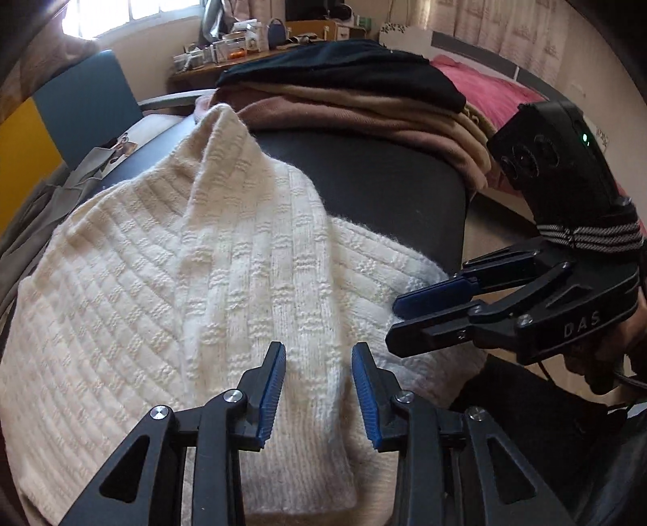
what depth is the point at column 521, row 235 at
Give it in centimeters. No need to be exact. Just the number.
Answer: 64
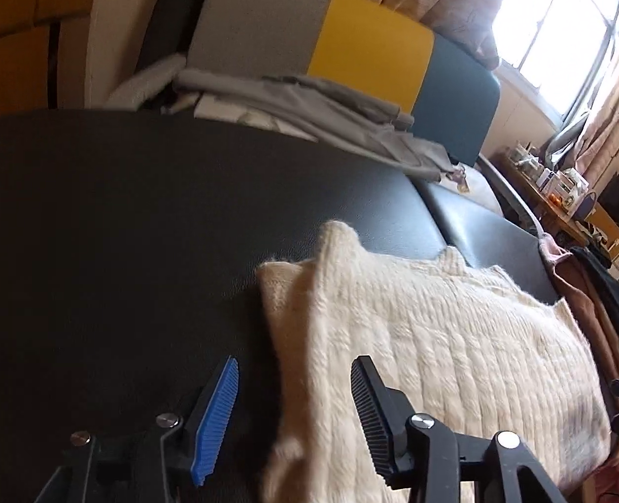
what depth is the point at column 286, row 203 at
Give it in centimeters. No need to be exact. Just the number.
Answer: 32
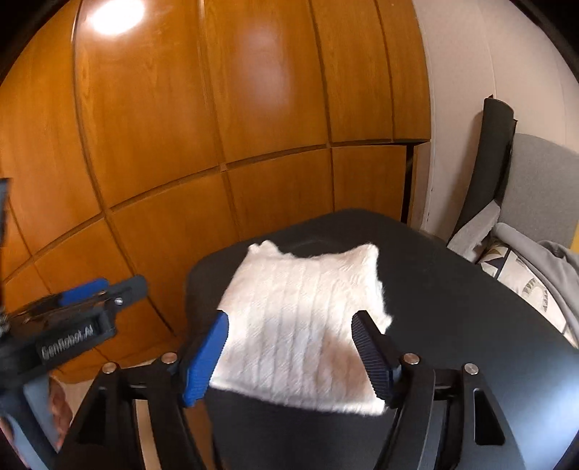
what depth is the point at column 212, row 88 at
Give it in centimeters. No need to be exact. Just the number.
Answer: 44
